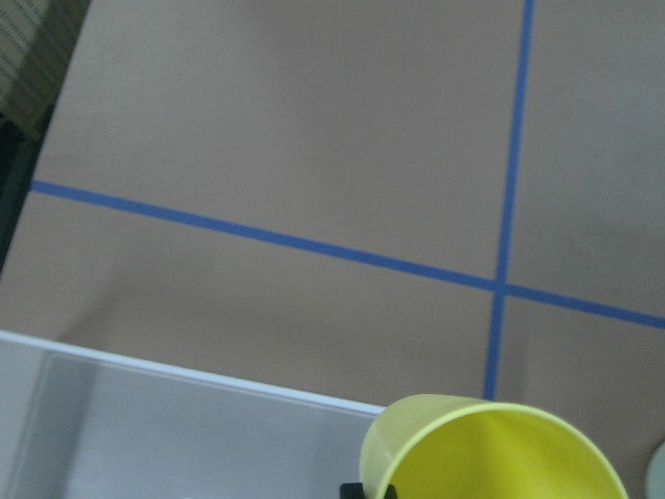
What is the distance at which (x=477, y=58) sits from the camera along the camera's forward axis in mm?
450

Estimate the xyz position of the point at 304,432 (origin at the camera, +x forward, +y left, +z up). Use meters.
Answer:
(0.371, 0.022, -0.139)

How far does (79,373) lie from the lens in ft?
1.202

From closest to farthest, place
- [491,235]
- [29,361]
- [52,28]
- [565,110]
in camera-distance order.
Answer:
[29,361], [491,235], [565,110], [52,28]

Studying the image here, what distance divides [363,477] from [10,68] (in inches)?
48.25

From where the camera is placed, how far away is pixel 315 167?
1.362ft

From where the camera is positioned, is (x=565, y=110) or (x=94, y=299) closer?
(x=94, y=299)

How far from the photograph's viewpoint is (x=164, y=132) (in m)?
0.409

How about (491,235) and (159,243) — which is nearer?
(159,243)

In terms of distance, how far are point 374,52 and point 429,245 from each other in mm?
185

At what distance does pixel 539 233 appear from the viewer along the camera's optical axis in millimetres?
421

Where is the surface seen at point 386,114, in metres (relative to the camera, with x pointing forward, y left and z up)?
(0.431, -0.047, 0.122)

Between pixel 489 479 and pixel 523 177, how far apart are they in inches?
11.36

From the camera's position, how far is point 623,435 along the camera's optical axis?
0.393m

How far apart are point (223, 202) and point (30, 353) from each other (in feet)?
0.603

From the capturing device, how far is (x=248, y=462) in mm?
364

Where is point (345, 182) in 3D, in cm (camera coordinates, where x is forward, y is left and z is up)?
(41.5, -1.1, 6.0)

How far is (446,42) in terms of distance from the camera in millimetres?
451

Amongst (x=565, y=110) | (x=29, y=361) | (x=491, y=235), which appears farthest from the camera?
(x=565, y=110)

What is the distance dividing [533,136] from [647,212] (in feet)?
0.403

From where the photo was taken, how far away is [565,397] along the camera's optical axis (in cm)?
39.5

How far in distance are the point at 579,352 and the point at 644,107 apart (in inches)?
9.62

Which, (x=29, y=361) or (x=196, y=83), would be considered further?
(x=196, y=83)
